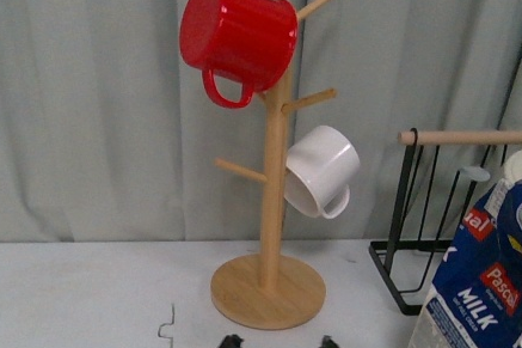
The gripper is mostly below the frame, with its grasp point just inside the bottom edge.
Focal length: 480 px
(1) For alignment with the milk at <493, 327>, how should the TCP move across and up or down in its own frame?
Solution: right: 162 mm, down: 129 mm
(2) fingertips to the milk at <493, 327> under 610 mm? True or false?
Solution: true
